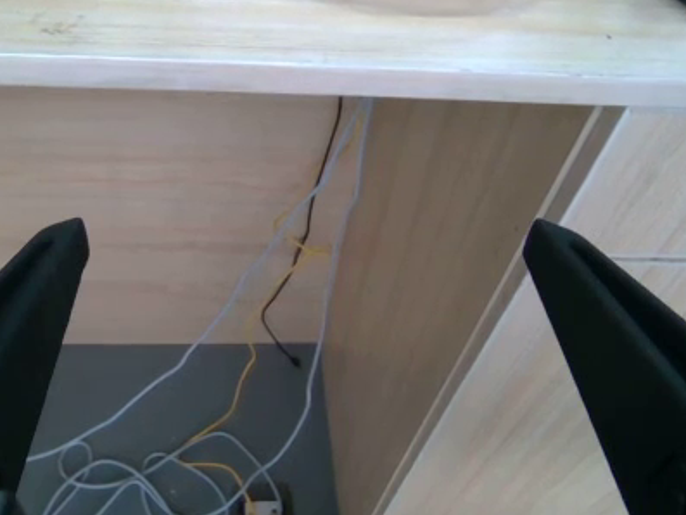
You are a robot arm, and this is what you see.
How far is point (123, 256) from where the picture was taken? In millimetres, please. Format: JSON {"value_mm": 1137}
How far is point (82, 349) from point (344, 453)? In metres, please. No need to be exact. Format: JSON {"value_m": 0.66}
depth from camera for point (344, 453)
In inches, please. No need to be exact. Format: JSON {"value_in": 45}
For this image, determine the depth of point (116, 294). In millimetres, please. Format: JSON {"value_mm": 1215}
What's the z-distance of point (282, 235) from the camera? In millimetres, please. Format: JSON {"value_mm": 1145}
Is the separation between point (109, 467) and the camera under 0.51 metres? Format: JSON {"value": false}
